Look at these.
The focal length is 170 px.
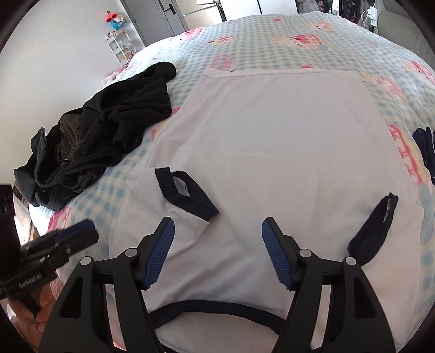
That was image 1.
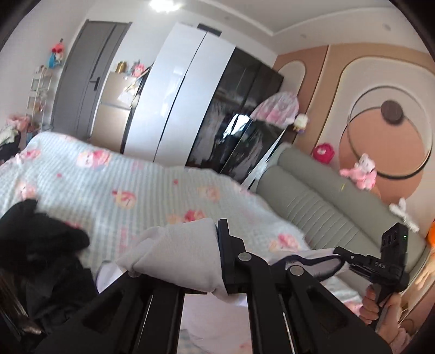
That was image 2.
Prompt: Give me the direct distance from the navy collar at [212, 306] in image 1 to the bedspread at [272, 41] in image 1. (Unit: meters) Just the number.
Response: 0.715

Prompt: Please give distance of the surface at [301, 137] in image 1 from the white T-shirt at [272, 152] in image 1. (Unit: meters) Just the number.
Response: 0.048

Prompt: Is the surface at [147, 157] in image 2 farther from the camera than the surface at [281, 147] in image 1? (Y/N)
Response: Y

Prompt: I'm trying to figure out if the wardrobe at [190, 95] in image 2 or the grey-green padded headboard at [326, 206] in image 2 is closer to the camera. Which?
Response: grey-green padded headboard

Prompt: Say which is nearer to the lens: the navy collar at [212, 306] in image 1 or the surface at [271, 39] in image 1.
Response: navy collar at [212, 306] in image 1

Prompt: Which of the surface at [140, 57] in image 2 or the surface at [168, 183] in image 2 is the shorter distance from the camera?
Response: surface at [168, 183] in image 2

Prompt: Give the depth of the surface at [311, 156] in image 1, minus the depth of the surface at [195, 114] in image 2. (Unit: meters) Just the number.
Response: -1.667

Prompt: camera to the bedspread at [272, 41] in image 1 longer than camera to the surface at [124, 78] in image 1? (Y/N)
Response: N

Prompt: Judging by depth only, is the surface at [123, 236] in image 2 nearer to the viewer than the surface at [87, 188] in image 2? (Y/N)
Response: Y

